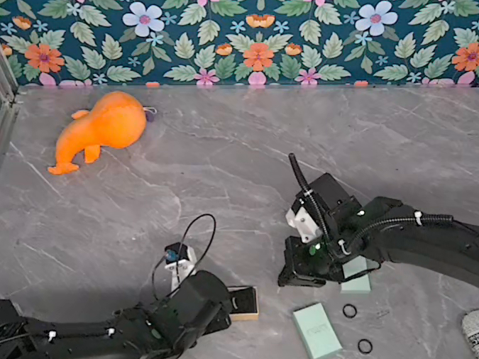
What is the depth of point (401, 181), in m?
1.072
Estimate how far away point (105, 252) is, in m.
0.968
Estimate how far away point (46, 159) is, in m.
1.099
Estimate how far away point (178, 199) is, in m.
1.040
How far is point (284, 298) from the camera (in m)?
0.914
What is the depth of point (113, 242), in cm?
98.3
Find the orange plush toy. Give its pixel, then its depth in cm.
(118, 120), 108.3 cm
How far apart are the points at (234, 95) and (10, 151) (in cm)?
50.8
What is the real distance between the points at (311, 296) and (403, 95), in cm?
56.2
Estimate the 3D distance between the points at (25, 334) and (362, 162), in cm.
78.3
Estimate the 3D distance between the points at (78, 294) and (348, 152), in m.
0.611
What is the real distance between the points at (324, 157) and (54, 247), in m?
0.569
